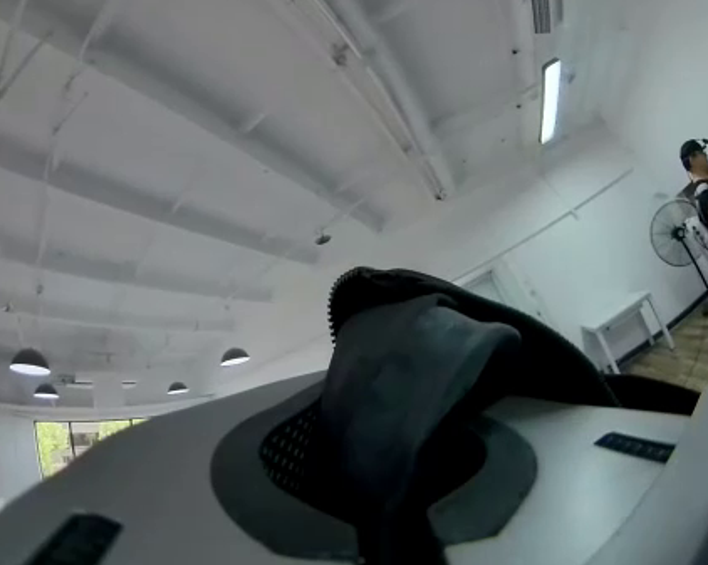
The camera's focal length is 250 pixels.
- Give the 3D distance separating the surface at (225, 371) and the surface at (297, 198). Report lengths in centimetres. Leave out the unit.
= 491.4
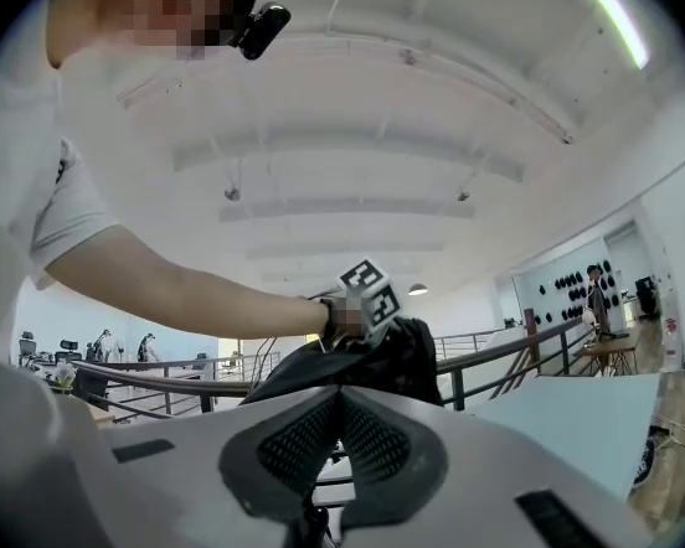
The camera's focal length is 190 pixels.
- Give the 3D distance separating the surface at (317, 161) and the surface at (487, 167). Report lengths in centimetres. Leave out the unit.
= 273.1
